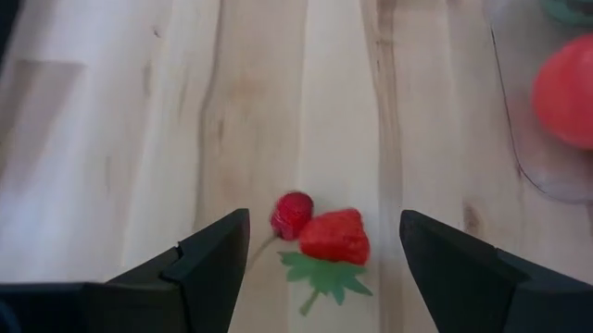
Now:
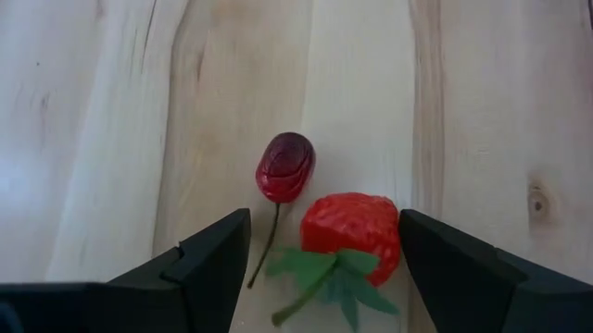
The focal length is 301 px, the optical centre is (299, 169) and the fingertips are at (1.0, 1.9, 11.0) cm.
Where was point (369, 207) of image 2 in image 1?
[346, 220]
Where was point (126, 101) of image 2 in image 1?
[168, 157]
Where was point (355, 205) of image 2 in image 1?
[337, 220]
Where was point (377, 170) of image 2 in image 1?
[353, 201]
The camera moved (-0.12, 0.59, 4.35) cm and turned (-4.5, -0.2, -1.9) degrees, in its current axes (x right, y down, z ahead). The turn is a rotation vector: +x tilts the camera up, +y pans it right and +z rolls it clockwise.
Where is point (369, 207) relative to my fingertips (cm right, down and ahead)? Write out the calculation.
In image 1: (346, 220)
Lens distortion: small
Corrected for the turn = (346, 220) rotated by (4.5, 0.2, 1.9) degrees = (345, 198)
Parallax in x = 345 - 369 = -24 px
Pixels from centre = 345 - 299 = 46 px
Depth = (focal length × move right - pixels from centre × move ahead) / parallax = (301 × (-0.12) - 46 × 4.35) / (-24) = (-36.12 - 200.1) / (-24) = -236.22 / (-24) = 9.8 cm
Right of the camera = (x - centre x) × depth / focal length = (369 - 299) × 9.8 / 301 = 2.3 cm
Down from the camera = (y - centre y) × depth / focal length = (207 - 169) × 9.8 / 301 = 1.2 cm
From the fingertips = (right, down, depth) - fingertips = (2.3, 1.2, 9.8) - (1.0, 1.9, 11.0) = (1.3, -0.7, -1.2) cm
Between the fingers? yes
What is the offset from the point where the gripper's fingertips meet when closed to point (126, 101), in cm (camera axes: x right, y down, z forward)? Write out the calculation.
In image 1: (168, 157)
Lens distortion: small
Corrected for the turn = (168, 157) rotated by (4.5, 0.2, 1.9) degrees = (169, 129)
Parallax in x = 169 - 126 = 43 px
Pixels from centre = 169 - 299 = -130 px
Depth = (focal length × move right - pixels from centre × move ahead) / parallax = (301 × (-0.12) - (-130) × 4.35) / 43 = (-36.12 - (-565.5)) / 43 = 529.38 / 43 = 12.3 cm
Right of the camera = (x - centre x) × depth / focal length = (126 - 299) × 12.3 / 301 = -7.1 cm
Down from the camera = (y - centre y) × depth / focal length = (101 - 169) × 12.3 / 301 = -2.8 cm
From the fingertips = (right, down, depth) - fingertips = (-7.1, -2.8, 12.3) - (1.0, 1.9, 11.0) = (-8.1, -4.7, 1.3) cm
Between the fingers? no
